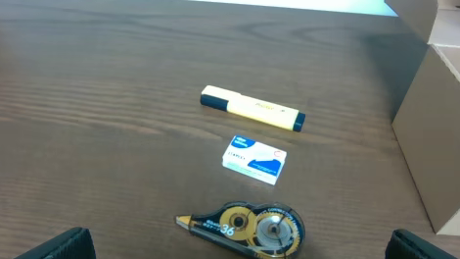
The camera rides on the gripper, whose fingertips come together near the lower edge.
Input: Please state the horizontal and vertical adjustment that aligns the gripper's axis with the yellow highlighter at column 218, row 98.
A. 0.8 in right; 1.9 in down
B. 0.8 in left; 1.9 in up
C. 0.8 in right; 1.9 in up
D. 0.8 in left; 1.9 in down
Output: D
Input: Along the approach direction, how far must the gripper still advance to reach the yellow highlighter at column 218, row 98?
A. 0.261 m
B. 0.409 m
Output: A
